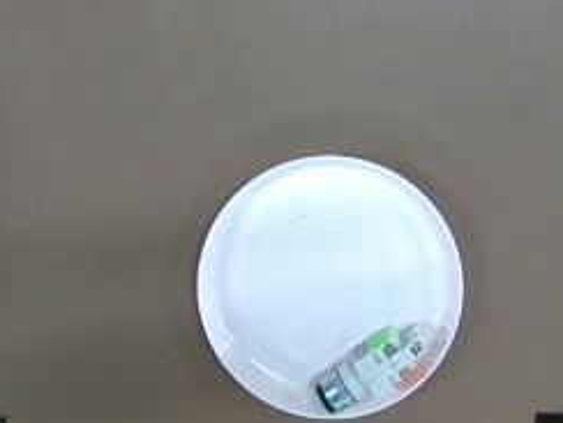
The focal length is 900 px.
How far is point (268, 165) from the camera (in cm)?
63.5
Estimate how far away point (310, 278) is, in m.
0.64
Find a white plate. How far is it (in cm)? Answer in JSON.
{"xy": [328, 253], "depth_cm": 63.4}
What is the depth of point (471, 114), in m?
0.63
